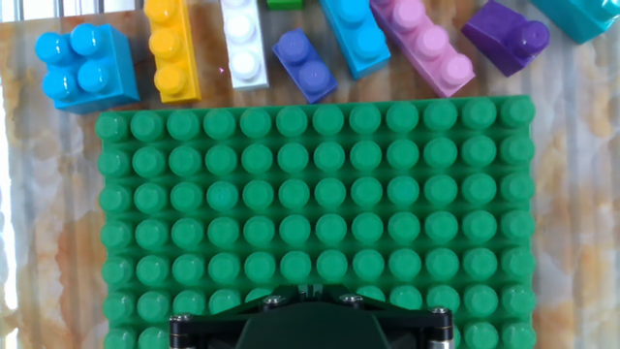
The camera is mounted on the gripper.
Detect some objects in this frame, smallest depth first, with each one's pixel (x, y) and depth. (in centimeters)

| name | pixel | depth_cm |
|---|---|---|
| blue toy block | [362, 44] | 36.1 |
| purple toy block | [511, 42] | 36.8 |
| blue toy block | [90, 68] | 36.9 |
| pink toy block | [426, 45] | 37.4 |
| purple toy block | [305, 66] | 38.0 |
| white toy block | [243, 37] | 38.3 |
| yellow toy block | [170, 43] | 38.4 |
| green building block baseplate | [415, 205] | 38.8 |

